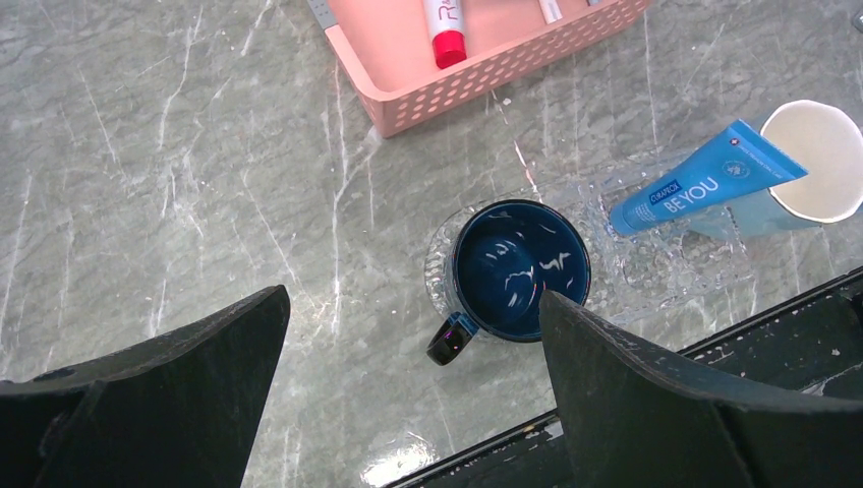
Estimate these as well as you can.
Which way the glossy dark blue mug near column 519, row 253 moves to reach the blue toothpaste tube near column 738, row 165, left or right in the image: right.
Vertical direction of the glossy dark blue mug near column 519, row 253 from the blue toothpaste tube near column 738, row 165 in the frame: down
